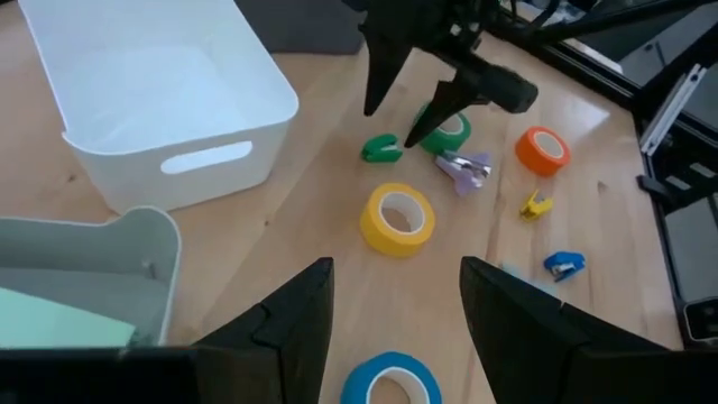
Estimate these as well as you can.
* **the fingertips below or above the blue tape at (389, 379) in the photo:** above
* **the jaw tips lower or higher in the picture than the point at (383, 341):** higher
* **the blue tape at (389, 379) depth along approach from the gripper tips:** 98 millimeters
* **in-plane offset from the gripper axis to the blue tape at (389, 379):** right: 9 millimeters, down: 144 millimeters
